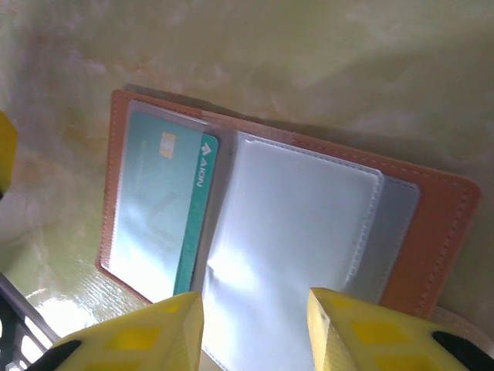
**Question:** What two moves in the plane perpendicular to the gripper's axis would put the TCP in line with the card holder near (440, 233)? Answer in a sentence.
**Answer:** Depth aside, aligning with the card holder near (440, 233) needs a move of 2.3 inches right and 0.8 inches up.

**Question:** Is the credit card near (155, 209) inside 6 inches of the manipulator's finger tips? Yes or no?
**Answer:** Yes

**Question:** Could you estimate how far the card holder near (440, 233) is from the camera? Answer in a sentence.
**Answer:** The card holder near (440, 233) appears at a camera distance of 3.7 inches.

